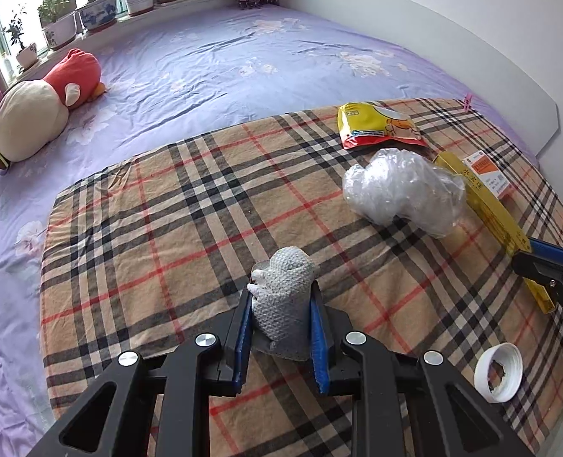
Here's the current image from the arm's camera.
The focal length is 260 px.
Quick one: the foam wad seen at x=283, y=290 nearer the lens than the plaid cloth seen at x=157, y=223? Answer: yes
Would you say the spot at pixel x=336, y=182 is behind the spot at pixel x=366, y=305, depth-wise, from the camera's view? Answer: yes
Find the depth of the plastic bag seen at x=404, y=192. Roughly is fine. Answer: roughly 14 cm
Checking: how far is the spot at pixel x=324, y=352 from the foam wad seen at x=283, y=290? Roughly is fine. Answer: roughly 3 cm
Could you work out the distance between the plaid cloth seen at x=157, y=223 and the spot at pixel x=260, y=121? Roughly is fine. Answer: roughly 13 cm
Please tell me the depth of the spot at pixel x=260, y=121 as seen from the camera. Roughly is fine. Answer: roughly 22 cm
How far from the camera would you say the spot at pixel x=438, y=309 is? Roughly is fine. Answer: roughly 13 cm
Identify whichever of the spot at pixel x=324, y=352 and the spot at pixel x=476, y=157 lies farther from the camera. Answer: the spot at pixel x=476, y=157
